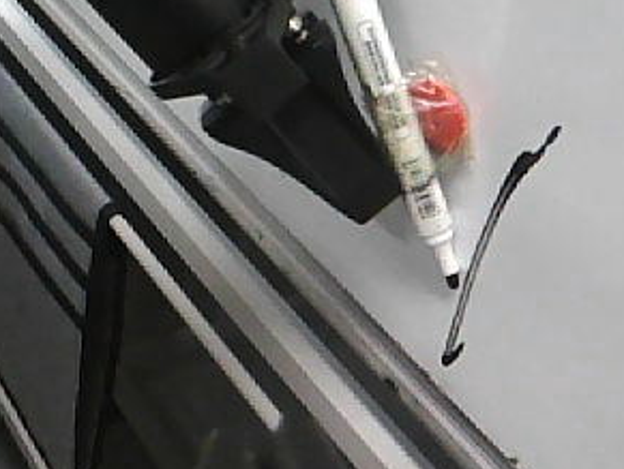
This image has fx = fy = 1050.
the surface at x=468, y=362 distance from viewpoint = 40 cm
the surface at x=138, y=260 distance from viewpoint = 62 cm
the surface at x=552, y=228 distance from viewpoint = 35 cm
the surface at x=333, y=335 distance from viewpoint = 47 cm
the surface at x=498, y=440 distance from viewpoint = 40 cm
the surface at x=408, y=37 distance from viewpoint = 39 cm
